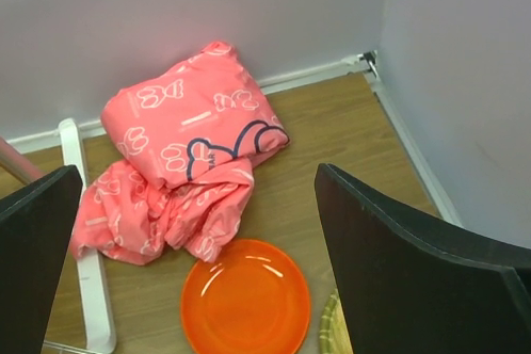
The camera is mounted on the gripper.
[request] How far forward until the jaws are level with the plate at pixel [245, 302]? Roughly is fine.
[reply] Approx. 7 centimetres.
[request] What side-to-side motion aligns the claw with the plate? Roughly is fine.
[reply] Right: 5 centimetres.
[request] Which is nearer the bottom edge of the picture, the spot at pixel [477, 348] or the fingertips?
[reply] The spot at pixel [477, 348].
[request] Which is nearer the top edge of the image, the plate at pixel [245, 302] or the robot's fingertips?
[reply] The robot's fingertips.
